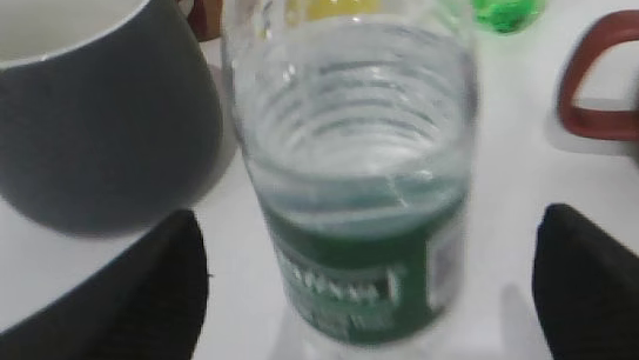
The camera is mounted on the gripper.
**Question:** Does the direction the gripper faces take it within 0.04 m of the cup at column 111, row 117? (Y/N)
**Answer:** N

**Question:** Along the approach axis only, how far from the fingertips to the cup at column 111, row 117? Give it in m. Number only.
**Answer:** 0.063

